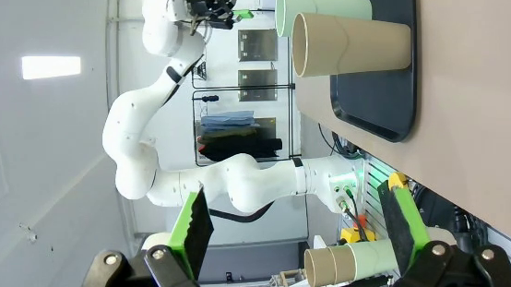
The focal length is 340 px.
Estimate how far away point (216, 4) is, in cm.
68.7
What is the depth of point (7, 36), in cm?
163.5
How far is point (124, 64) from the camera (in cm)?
421.3
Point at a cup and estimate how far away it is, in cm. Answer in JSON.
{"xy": [331, 44], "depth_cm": 40.2}
